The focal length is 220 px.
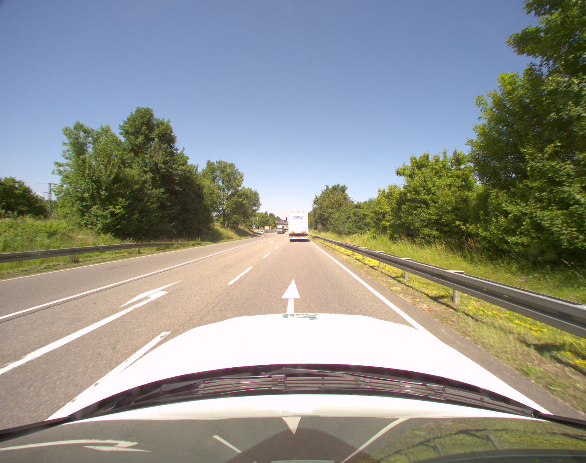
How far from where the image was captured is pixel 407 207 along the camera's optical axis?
12656 millimetres

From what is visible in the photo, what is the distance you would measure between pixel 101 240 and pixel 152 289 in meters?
12.7

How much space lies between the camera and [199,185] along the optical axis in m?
28.9

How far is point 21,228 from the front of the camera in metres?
11.8

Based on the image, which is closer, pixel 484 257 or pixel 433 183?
pixel 484 257

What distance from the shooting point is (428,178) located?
441 inches

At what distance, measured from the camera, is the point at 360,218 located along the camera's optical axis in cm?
2764

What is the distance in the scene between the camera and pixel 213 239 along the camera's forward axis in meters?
30.0

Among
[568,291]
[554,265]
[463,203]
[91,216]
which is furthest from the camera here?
[91,216]

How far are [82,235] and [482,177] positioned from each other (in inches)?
879

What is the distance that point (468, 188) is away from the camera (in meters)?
10.8

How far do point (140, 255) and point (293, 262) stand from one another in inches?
393

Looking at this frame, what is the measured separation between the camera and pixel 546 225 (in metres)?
5.11

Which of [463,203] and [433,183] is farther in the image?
[433,183]

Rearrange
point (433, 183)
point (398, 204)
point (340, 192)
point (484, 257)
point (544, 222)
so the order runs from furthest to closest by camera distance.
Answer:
point (340, 192) > point (398, 204) > point (433, 183) > point (484, 257) > point (544, 222)

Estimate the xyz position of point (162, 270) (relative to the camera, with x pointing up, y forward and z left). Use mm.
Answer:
(-1554, 8536, 5244)

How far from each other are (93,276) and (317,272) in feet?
25.4

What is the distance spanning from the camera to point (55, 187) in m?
25.4

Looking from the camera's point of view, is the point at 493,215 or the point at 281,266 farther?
the point at 281,266

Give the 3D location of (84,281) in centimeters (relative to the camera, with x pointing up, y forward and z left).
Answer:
(-158, 688, 668)

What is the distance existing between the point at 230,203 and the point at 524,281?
44877 mm

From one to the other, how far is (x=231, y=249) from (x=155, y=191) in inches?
419

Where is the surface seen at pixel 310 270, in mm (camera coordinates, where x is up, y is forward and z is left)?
(-1504, 8300, -502)
